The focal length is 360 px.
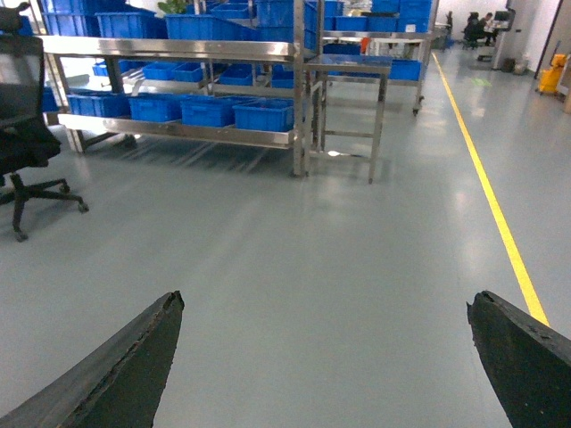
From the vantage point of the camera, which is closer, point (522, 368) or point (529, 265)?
point (522, 368)

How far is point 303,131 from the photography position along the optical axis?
247.7cm

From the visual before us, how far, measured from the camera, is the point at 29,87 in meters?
1.942

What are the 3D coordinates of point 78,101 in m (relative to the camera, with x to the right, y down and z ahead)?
(-1.613, -0.917, 2.708)

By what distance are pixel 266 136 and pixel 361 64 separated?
2.482ft

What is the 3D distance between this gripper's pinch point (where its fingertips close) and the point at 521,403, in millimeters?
51

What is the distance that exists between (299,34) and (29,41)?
1.451 m

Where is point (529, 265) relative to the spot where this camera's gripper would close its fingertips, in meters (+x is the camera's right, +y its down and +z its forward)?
(1.155, 0.191, 1.647)

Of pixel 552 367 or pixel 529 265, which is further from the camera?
pixel 529 265

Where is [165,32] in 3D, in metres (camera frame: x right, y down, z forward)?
(-0.899, -1.352, 2.545)

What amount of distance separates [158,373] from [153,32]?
2858 millimetres

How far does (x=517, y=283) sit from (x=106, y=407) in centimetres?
190.6

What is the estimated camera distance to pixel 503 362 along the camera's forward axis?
0.085 m

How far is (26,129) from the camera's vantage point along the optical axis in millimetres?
1832

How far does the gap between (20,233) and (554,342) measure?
236.6 centimetres

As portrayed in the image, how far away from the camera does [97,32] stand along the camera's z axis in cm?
251.5

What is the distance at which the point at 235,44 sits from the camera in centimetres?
214.6

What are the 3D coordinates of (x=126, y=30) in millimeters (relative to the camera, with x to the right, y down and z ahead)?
(-1105, -1280, 2386)

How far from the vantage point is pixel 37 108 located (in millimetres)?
1957

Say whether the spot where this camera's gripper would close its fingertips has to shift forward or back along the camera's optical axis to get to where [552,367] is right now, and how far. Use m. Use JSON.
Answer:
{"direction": "back", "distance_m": 0.029}

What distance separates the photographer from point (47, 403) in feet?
0.202

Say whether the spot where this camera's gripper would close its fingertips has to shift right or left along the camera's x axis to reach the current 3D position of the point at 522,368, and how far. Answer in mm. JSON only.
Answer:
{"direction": "right", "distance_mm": 42}

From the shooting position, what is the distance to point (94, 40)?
2452 mm

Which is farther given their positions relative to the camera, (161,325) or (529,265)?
(529,265)
